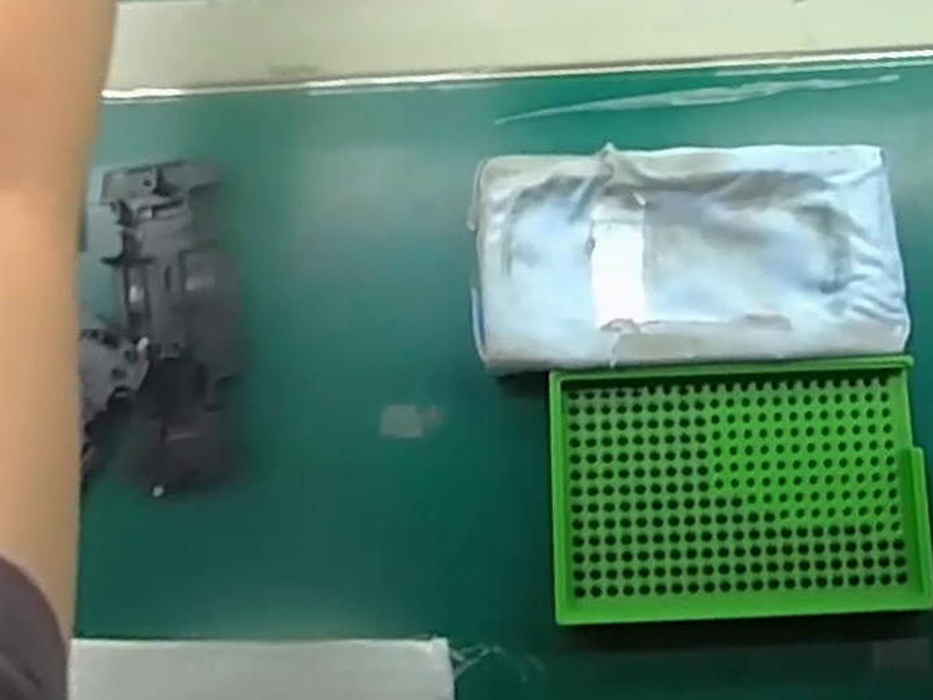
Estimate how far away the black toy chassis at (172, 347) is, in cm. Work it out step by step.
Edges: (150, 162), (193, 487)
True size ≈ 13.1 cm
Size in the image = √((193 - 150)² + (487 - 162)²) = 328 px
Focal length ≈ 940 px
Depth = focal length · true size / size in the image = 940 · 13.1 / 328 = 37.5 cm
